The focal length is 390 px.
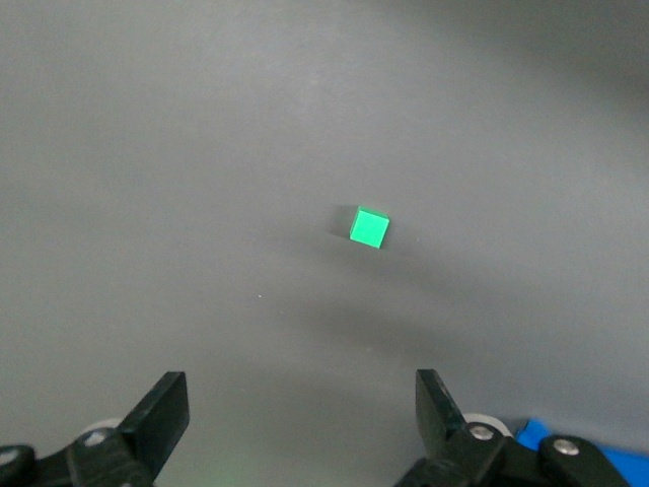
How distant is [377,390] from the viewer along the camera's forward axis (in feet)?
1.766

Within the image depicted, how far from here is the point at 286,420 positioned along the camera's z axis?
55.6cm

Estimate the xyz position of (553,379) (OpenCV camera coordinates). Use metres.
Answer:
(0.305, 0.179, 0.528)

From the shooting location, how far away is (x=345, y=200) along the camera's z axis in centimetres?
47.5

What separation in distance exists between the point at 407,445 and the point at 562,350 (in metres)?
0.250

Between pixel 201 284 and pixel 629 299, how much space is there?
549 millimetres

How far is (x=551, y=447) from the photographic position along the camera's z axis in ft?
0.320

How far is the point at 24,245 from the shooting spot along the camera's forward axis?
0.500m

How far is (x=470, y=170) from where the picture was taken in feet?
1.512

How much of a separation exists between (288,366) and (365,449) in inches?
6.76

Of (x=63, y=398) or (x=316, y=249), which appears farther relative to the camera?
(x=63, y=398)

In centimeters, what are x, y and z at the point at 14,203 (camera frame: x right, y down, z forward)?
(-39.0, -5.5, 48.6)

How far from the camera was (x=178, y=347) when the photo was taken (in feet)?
1.743

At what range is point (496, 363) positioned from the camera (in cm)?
52.4

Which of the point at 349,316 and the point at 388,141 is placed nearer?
the point at 388,141

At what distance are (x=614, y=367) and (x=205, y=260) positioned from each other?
0.558 m

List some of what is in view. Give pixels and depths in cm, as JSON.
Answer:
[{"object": "green cube", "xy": [369, 227], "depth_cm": 46.3}]

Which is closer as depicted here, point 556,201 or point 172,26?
point 172,26
